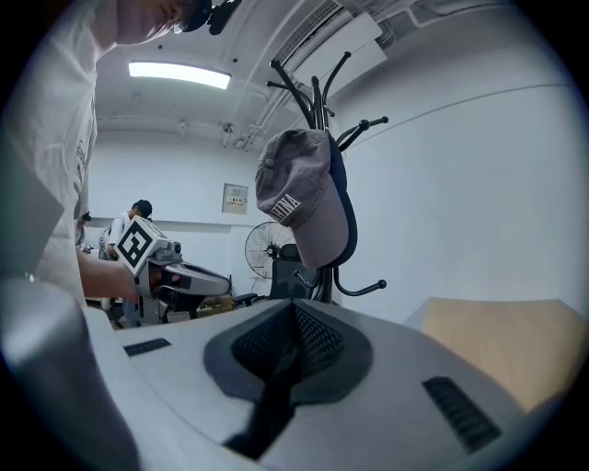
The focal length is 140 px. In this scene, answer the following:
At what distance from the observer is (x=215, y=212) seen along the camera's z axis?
2212 mm

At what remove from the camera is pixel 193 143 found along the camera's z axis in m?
1.928

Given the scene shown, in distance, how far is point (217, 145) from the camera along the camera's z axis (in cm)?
219.9

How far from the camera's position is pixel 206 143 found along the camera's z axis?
207.1cm

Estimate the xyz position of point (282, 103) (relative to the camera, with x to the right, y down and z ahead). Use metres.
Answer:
(-0.186, -1.817, 1.534)

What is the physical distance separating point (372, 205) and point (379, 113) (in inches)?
37.23

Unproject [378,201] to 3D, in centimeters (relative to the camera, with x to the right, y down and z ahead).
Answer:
(71.5, -27.0, 107.3)

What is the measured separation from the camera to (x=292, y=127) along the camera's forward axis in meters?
2.015

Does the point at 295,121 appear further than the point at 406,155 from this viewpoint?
Yes

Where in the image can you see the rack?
(317, 102)

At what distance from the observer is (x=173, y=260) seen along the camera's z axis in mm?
189

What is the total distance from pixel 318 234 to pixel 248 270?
2537 millimetres

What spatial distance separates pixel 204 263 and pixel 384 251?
251.7 centimetres

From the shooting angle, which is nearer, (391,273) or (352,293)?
(352,293)

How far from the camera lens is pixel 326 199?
0.214 meters

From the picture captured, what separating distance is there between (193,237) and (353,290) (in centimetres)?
241.6

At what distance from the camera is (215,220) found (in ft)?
7.234

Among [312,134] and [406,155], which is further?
[406,155]
